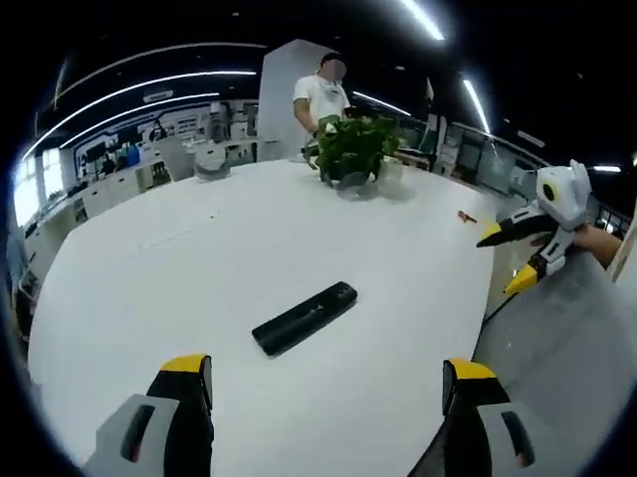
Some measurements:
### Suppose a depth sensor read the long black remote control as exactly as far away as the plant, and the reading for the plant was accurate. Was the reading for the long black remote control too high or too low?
Too high.

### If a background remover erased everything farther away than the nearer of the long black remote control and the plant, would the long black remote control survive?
Yes.

